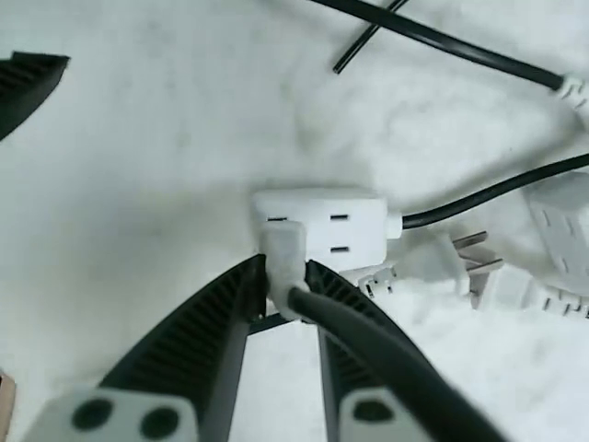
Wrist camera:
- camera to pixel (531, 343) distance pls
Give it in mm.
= 177
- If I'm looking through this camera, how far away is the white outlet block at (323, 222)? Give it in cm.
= 15.5
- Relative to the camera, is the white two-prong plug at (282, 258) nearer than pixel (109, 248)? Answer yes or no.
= yes
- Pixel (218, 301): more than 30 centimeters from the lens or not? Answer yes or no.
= no
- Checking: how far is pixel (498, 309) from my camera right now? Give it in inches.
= 6.9
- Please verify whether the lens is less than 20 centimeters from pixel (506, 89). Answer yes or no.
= yes
